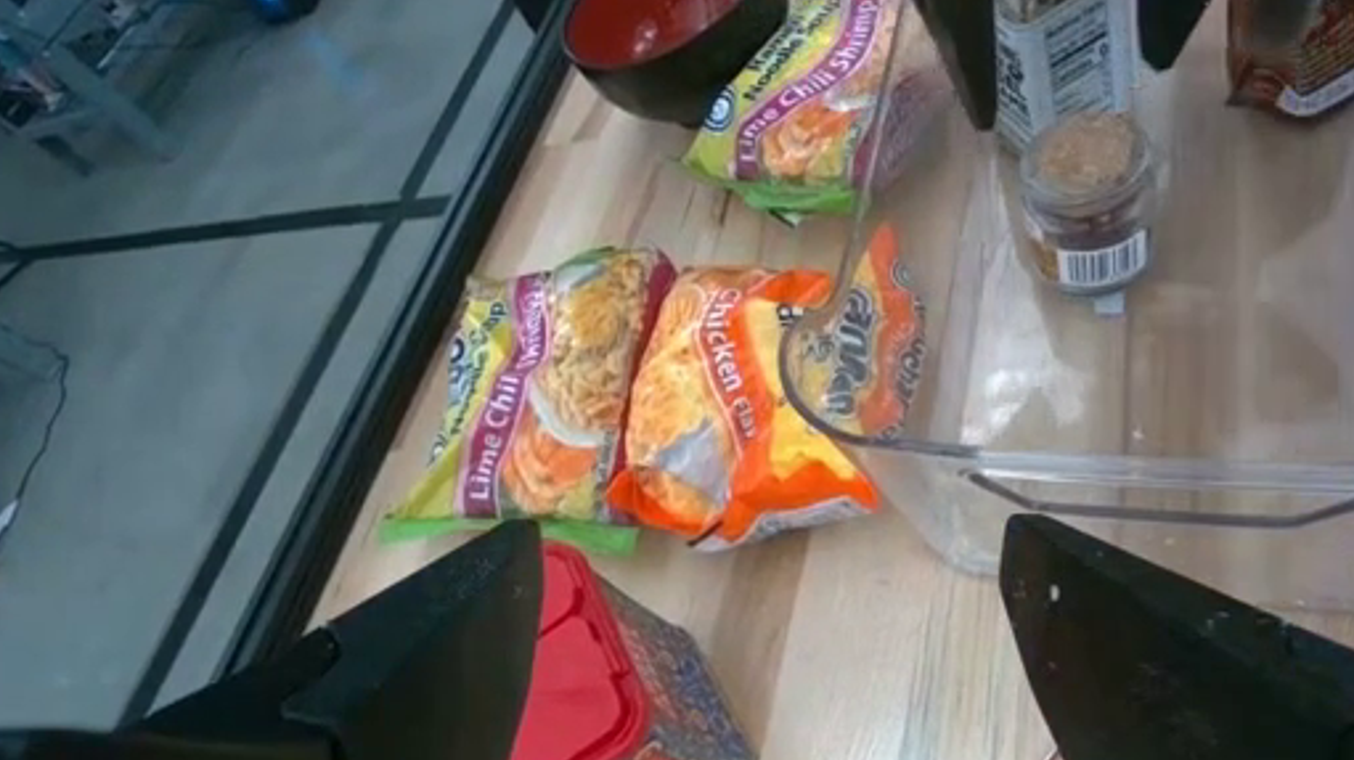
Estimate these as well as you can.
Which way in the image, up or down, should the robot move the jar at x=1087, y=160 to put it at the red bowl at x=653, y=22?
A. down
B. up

B

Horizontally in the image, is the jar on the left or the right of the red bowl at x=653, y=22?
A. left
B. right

B

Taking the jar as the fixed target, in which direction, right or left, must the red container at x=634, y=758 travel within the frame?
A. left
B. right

B

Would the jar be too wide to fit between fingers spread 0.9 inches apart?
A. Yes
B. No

A

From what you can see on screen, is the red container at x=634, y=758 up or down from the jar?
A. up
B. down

B

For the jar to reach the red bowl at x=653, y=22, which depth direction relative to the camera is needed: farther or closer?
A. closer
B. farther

B

